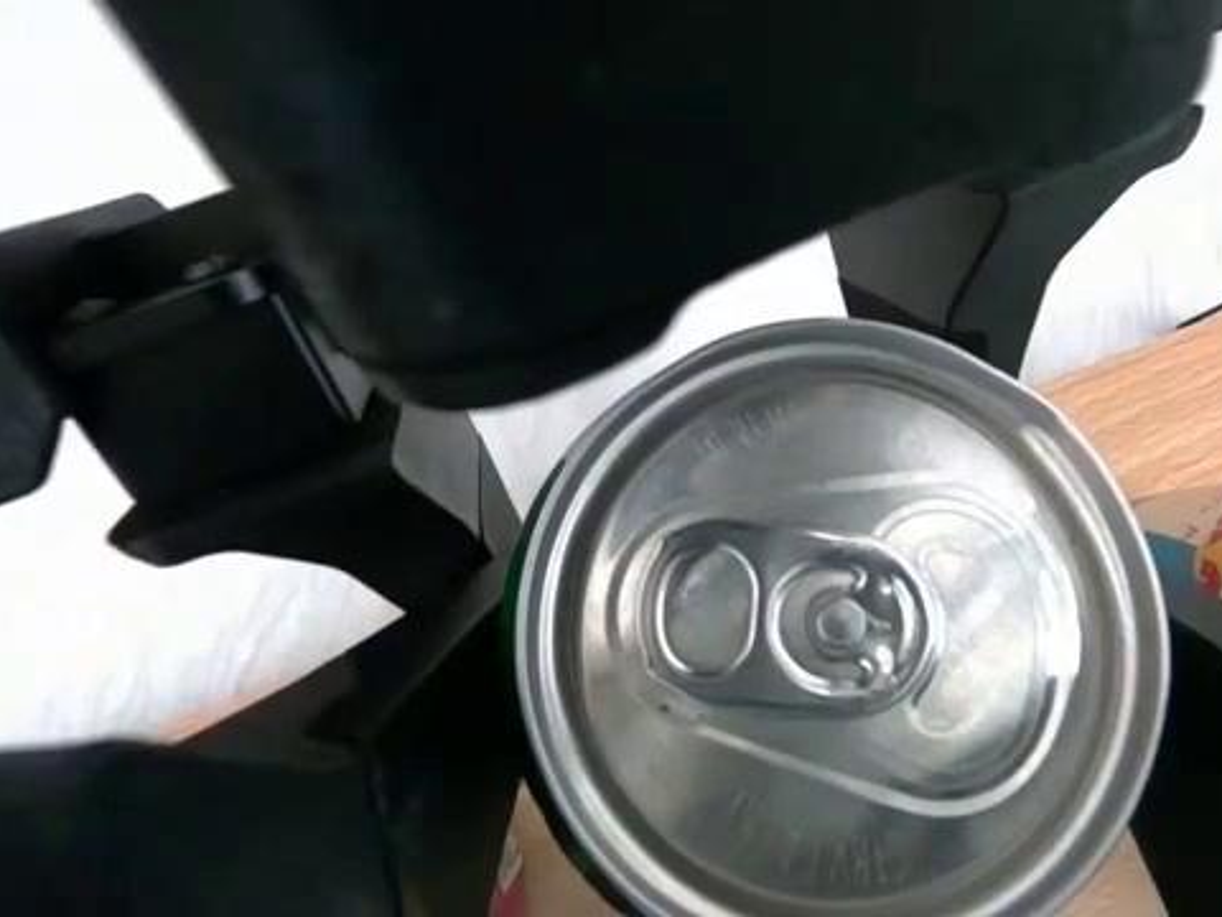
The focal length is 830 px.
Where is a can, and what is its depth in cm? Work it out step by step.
Pixel: (843, 650)
Opposite edges: (515, 617), (1162, 617)
Size in the image = 1162 - 515 = 647 px
Actual size ≈ 6.1 cm
Depth = focal length × actual size / size in the image = 830 × 6.1 / 647 = 7.8 cm
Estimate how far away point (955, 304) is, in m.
0.12
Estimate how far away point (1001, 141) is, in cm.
4.0
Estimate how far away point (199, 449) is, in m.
0.08
